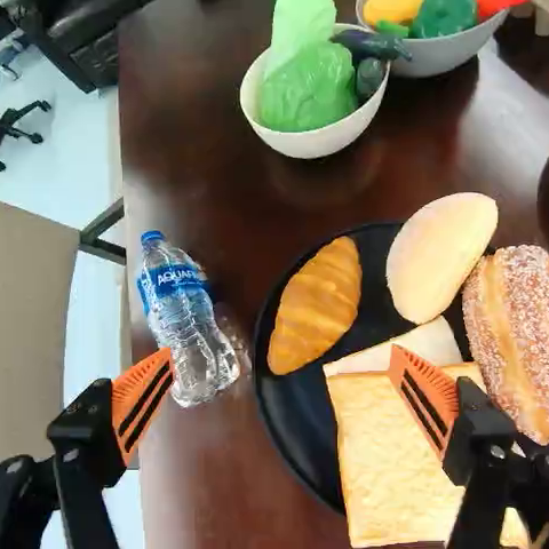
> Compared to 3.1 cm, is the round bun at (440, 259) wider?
Yes
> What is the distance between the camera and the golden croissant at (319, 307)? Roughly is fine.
The estimated depth of the golden croissant at (319, 307) from the camera is 23 cm.
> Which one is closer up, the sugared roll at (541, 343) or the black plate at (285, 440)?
Depth-wise, of the sugared roll at (541, 343) and the black plate at (285, 440), the nearer is the sugared roll.
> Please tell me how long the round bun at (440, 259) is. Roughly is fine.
A ruler laid along the round bun at (440, 259) would read about 11 cm.
